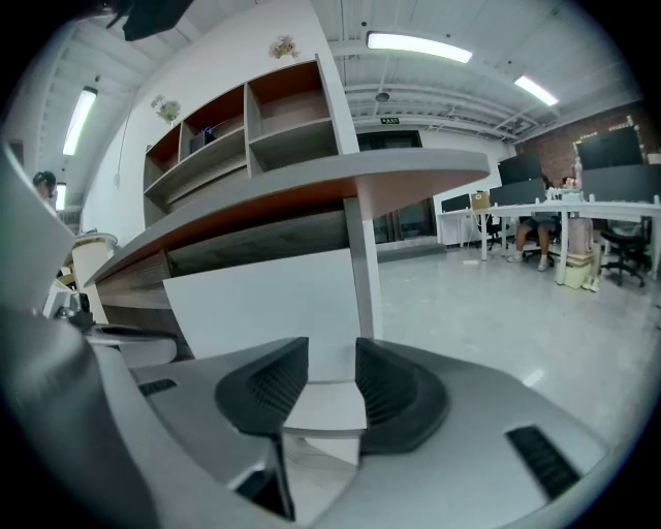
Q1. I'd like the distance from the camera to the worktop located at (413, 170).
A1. 6.2 centimeters

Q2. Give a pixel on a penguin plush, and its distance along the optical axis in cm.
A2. Not in frame

